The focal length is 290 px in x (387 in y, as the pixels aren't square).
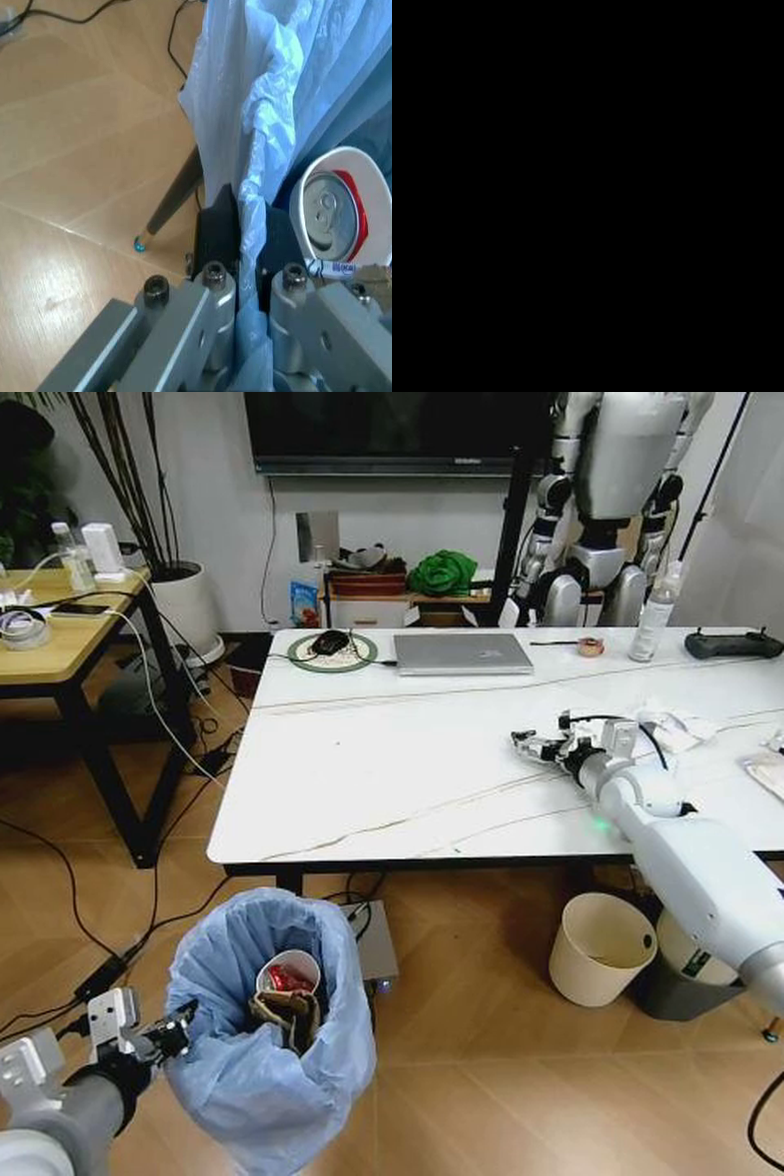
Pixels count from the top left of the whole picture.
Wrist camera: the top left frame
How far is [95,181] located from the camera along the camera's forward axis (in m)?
0.761

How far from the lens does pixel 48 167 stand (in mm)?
731

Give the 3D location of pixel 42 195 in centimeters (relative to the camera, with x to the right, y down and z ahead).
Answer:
(-36.5, 0.0, 70.9)

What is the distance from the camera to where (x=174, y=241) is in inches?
31.19

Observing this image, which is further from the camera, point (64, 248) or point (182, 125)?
point (182, 125)

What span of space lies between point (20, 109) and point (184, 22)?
561 millimetres

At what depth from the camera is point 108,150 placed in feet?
2.614

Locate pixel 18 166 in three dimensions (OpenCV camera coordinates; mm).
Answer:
(-421, -53, 709)

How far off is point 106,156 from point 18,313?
0.342 meters

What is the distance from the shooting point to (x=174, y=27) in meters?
0.991

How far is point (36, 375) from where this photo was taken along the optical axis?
0.612m

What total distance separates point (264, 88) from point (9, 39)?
89.0cm

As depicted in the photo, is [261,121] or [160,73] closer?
[261,121]

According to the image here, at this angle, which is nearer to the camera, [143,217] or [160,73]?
[143,217]

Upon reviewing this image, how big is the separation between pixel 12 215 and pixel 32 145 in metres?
0.140

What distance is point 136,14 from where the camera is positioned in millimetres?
949

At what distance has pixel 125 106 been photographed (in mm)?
847
